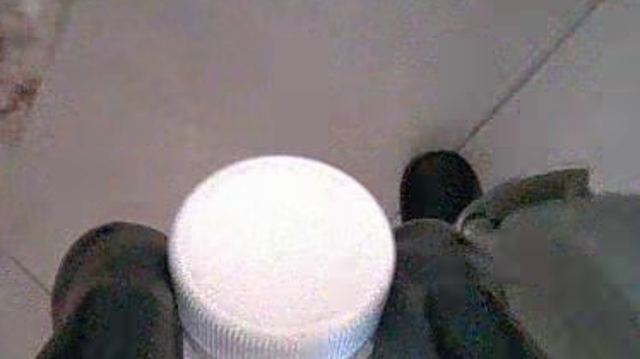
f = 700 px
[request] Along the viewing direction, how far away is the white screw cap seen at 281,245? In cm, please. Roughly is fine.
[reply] Maybe 9cm.
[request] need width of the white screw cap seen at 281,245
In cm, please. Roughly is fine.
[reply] Roughly 3cm.
